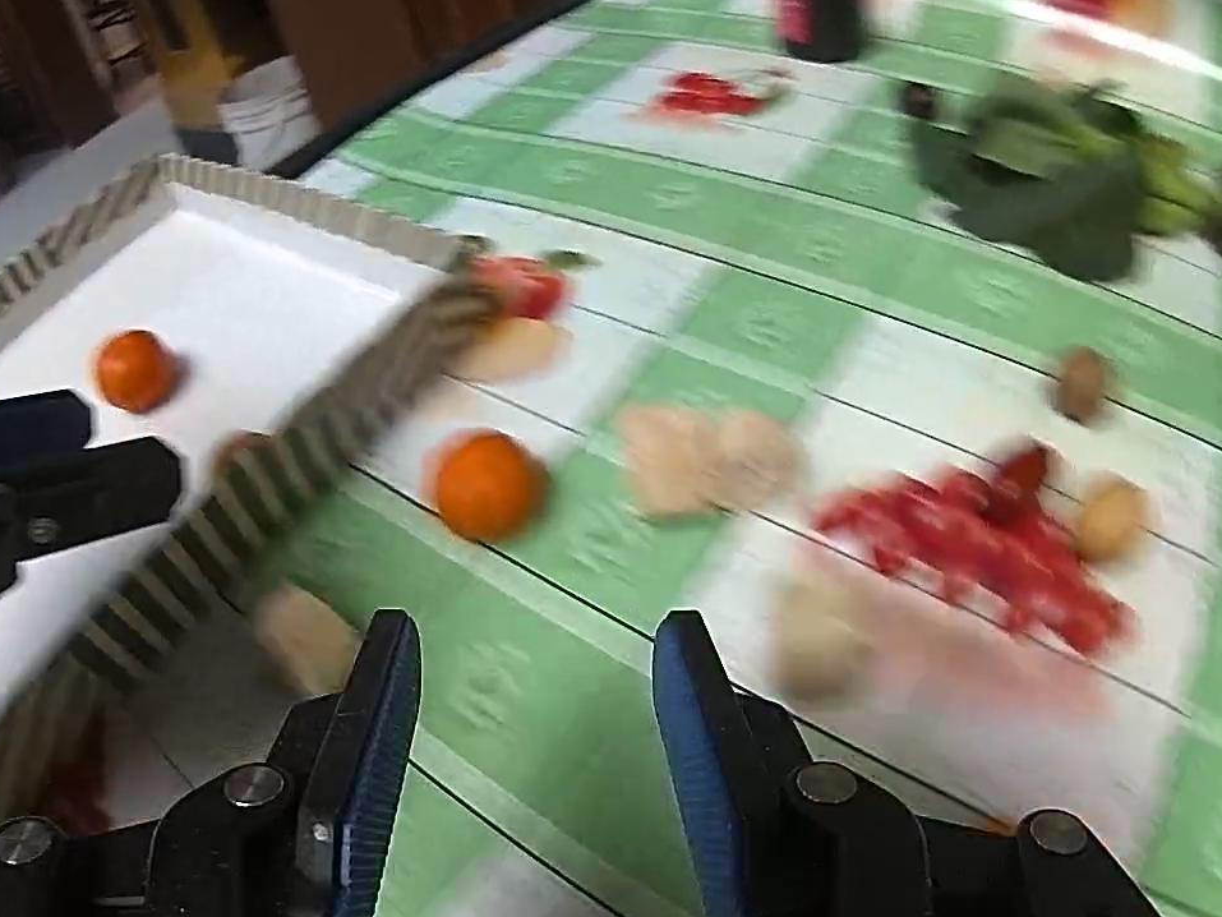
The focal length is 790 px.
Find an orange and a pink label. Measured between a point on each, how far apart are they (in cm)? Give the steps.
Orange: pixel (485, 483), depth ≈ 20.7 cm
Pink label: pixel (792, 10), depth ≈ 37.6 cm
Offset across the image ≈ 29.7 cm
Depth offset = 37.6 - 20.7 = 16.9 cm
Total distance = √(offset across the image² + depth offset²) = √(29.7² + 16.9²) = 34.2 cm
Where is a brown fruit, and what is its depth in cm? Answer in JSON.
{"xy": [301, 635], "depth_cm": 18.2}
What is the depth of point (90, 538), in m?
0.133
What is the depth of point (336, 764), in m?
0.079
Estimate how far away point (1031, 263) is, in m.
0.247
